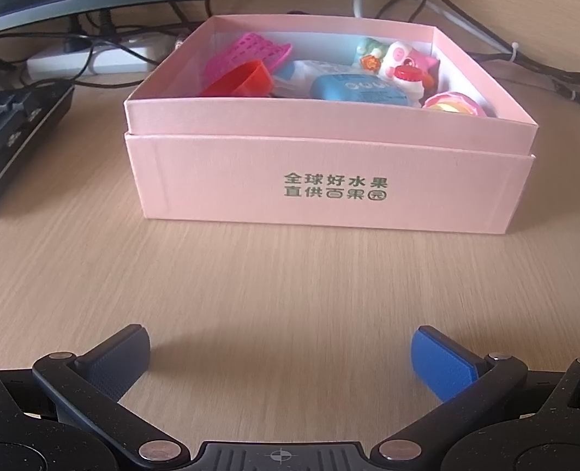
blue packet pixel - (358, 89)
the red cup located at (243, 79) distance from the surface at (246, 215) - 9.1 centimeters.
camera-to-surface at (544, 171) distance - 25.6 centimeters.
the pink cardboard box located at (328, 179) observed depth - 18.3 centimeters.
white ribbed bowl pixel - Not found.
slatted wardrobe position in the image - Not in view.
